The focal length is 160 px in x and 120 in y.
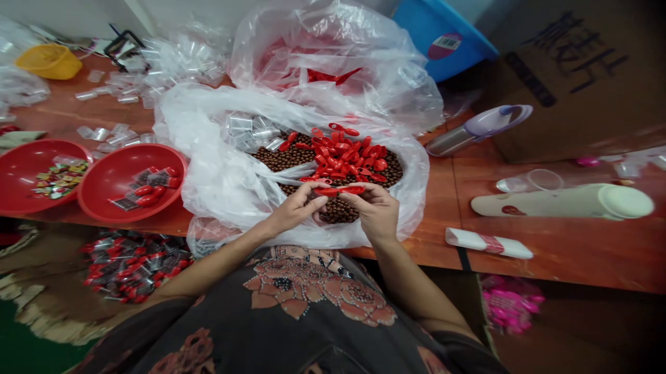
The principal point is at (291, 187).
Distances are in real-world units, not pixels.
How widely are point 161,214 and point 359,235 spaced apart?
512mm

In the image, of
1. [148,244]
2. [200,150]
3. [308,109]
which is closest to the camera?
[200,150]

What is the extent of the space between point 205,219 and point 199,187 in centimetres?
15.3

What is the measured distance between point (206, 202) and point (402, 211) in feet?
1.345

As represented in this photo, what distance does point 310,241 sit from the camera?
327mm

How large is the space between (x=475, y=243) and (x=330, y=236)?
0.331m

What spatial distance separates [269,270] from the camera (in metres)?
0.219

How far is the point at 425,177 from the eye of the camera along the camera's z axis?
1.177 feet

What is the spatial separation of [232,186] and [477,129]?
0.546 m

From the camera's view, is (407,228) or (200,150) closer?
(200,150)

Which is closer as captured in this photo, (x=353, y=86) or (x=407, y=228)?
(x=407, y=228)

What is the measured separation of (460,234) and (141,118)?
99.9 cm

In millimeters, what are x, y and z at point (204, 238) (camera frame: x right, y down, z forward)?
(-201, 155, 375)

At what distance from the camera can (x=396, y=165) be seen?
0.417 meters

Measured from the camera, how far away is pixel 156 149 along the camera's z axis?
16.00 inches

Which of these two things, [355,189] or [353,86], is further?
[353,86]

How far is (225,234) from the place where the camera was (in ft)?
1.229

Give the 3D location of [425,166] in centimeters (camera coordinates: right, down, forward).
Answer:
(28.9, -5.8, 35.3)

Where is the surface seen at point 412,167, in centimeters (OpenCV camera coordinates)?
(27.6, -5.9, 37.2)

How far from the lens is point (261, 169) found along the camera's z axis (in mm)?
391

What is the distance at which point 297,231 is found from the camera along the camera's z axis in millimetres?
345

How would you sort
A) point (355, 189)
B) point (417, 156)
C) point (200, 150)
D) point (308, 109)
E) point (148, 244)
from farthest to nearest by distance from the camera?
point (148, 244)
point (308, 109)
point (417, 156)
point (200, 150)
point (355, 189)

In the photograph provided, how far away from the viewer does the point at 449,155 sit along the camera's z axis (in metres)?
0.458
